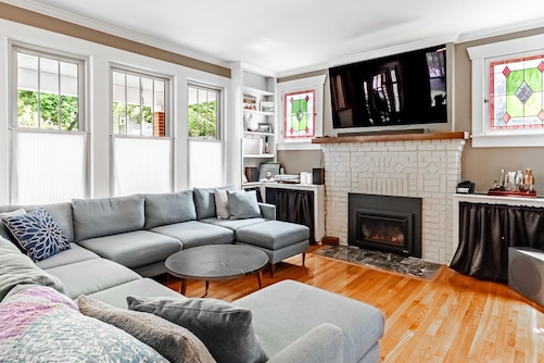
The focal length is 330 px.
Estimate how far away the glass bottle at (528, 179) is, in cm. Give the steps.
Edges: (528, 168), (528, 192)
Actual size ≈ 25.1 cm
Size in pixels = 192 - 168 = 24 px
Depth = focal length * actual size / size in pixels = 330 * 25.1 / 24 = 345.1 cm
